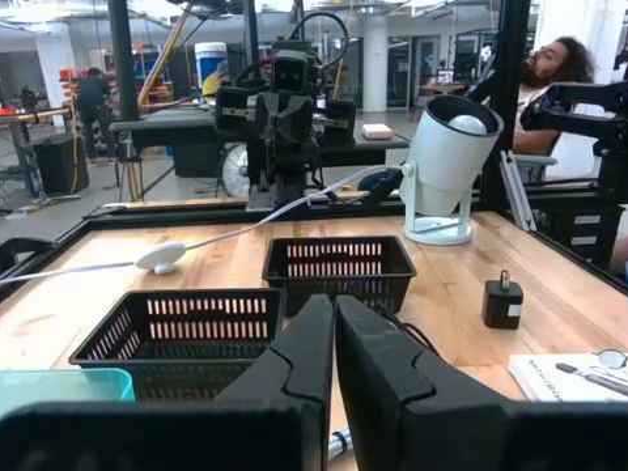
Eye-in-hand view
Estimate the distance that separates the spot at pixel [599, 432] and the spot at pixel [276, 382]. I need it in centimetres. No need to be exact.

4 centimetres

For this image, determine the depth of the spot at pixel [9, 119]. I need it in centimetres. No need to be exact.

329 centimetres

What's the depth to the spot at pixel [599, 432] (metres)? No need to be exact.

0.04 metres

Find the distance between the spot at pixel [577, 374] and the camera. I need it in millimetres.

330 millimetres

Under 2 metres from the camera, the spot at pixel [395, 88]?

no

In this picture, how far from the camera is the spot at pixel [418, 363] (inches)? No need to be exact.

3 inches

